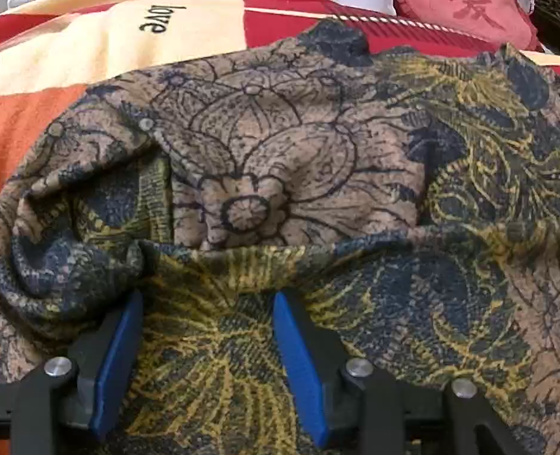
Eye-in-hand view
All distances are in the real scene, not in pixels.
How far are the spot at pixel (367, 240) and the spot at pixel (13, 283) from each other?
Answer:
About 4.1 inches.
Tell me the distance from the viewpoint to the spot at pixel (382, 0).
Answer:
About 22.5 inches.
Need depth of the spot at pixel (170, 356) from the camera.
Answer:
About 3.8 inches.
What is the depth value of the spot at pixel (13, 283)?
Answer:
About 3.2 inches.
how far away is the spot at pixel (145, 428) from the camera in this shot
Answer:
About 3.2 inches.
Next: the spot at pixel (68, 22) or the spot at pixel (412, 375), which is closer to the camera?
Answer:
The spot at pixel (412, 375).
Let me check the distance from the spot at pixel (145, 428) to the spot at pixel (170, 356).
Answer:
About 0.9 inches.
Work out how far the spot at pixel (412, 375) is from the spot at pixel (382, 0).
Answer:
About 26.8 inches.
